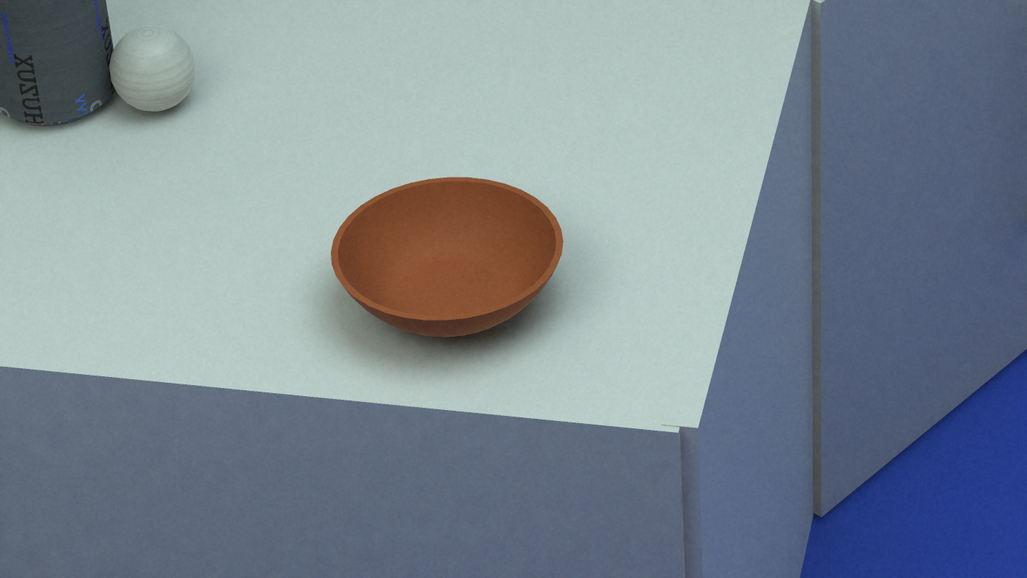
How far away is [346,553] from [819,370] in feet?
1.256

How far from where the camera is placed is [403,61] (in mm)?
1604

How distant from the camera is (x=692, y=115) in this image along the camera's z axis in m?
1.557

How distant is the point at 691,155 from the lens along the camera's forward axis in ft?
5.032

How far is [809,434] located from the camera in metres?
1.784

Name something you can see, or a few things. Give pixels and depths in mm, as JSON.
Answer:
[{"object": "bowl", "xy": [447, 254], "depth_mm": 1480}]

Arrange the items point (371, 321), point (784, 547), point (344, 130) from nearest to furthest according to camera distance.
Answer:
point (371, 321) → point (344, 130) → point (784, 547)

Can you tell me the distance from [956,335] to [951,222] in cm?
8.3

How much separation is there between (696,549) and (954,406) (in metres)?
0.495

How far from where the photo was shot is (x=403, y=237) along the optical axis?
1.479m

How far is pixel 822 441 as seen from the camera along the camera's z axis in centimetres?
179.8

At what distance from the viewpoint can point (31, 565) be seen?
1518 millimetres

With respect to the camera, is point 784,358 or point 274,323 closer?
point 274,323

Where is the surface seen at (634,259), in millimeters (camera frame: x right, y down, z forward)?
(52, -13, 1477)

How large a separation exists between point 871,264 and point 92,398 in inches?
19.08

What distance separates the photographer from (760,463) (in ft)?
5.230

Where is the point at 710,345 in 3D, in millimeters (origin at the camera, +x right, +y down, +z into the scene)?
(82, 24, 1427)

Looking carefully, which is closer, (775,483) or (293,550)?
(293,550)
